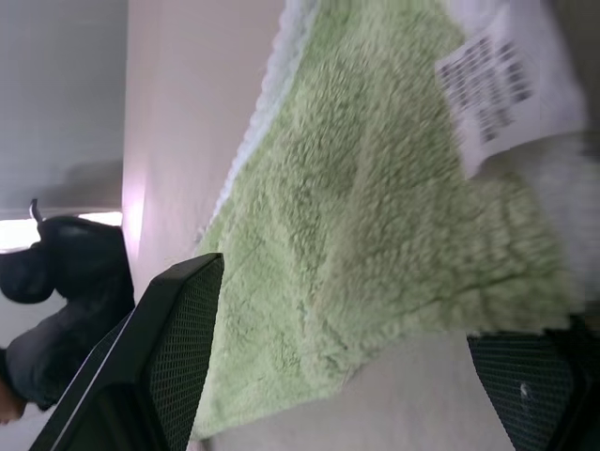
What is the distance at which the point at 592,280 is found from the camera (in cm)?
6.1

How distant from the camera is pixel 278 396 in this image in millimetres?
153

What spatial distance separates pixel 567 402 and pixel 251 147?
4.75 inches

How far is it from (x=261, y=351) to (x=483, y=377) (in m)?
0.099

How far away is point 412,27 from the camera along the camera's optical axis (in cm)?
7.9

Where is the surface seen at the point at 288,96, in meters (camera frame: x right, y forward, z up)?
(-0.004, 0.123, 0.043)

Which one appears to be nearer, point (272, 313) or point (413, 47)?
point (413, 47)

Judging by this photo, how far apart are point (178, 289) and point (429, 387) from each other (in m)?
0.075

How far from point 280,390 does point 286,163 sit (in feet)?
0.307

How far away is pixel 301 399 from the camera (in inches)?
5.49

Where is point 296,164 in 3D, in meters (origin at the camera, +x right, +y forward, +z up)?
(-0.001, 0.116, 0.019)

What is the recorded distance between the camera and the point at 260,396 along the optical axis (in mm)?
168

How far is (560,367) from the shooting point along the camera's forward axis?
61 mm

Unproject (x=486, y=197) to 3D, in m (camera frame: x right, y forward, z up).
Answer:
(0.032, 0.064, 0.005)

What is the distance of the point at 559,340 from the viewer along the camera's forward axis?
61 mm

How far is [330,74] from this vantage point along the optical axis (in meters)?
0.104

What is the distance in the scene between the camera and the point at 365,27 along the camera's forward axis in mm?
92

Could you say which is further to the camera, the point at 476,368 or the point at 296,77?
the point at 296,77

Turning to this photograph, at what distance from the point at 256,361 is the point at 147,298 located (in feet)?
0.339

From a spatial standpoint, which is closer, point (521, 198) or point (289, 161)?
point (521, 198)

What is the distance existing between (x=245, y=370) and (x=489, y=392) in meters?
0.121
